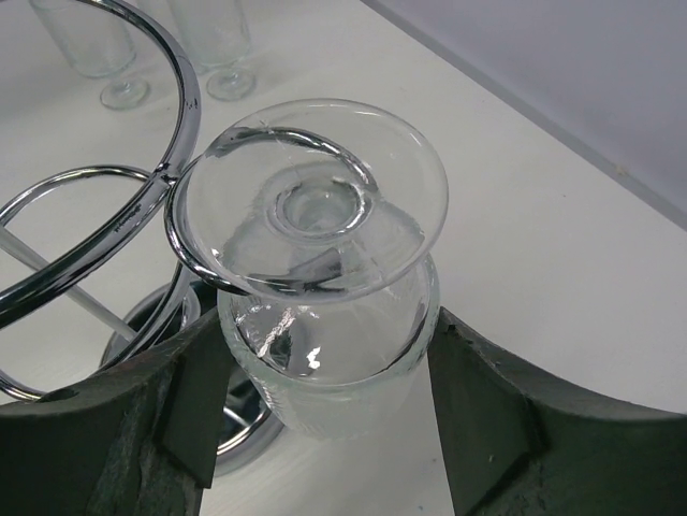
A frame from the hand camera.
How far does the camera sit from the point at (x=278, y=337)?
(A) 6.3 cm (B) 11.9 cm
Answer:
B
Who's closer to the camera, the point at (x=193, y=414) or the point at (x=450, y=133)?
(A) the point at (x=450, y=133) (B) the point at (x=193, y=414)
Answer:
B
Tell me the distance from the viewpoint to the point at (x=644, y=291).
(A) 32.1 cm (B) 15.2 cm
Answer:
A
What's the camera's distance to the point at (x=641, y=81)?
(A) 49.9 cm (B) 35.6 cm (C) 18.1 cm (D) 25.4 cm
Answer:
B
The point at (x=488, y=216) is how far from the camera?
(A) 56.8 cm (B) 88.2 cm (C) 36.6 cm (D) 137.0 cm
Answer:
C
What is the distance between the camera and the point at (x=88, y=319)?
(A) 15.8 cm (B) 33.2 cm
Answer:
B
